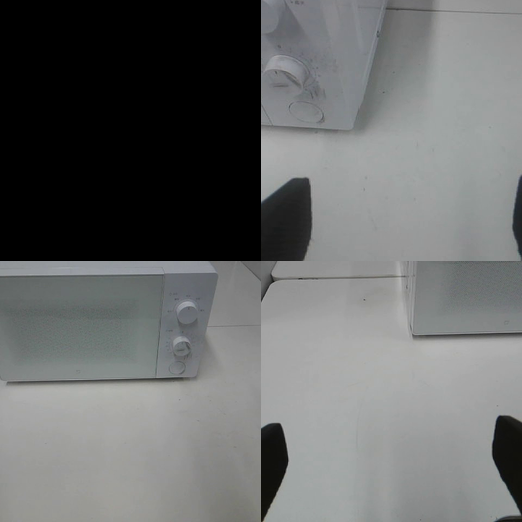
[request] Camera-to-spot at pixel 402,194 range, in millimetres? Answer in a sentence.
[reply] Seen from the camera, the spot at pixel 402,194 lies at a depth of 379 millimetres.
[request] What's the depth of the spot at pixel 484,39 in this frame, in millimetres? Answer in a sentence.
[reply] The camera sees the spot at pixel 484,39 at a depth of 514 millimetres.
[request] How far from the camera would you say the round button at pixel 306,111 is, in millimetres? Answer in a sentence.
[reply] By my estimate, the round button at pixel 306,111 is 390 millimetres from the camera.
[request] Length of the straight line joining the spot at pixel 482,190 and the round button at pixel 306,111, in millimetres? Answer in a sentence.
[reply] The 3D distance between the spot at pixel 482,190 and the round button at pixel 306,111 comes to 203 millimetres.
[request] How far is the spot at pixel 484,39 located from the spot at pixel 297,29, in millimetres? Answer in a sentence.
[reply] Measured in 3D, the distance from the spot at pixel 484,39 to the spot at pixel 297,29 is 306 millimetres.
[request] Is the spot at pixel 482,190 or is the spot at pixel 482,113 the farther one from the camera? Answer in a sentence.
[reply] Comparing the spot at pixel 482,190 with the spot at pixel 482,113, the object at greater depth is the spot at pixel 482,113.
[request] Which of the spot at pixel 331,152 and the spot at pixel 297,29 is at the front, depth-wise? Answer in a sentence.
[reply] For the spot at pixel 331,152 versus the spot at pixel 297,29, closer to the camera is the spot at pixel 297,29.
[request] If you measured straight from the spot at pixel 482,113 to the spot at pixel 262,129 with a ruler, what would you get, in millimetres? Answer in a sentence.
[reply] The spot at pixel 262,129 lies at a distance from the spot at pixel 482,113 of about 265 millimetres.
